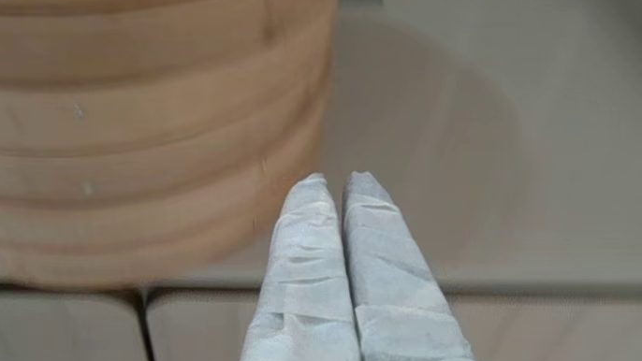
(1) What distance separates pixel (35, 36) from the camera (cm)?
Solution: 20.3 cm
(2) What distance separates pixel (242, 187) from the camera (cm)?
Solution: 30.3 cm
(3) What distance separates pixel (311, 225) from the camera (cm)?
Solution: 11.4 cm
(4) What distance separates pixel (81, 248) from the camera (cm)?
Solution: 29.0 cm
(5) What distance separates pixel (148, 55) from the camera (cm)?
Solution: 22.2 cm
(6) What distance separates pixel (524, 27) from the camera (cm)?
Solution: 53.2 cm
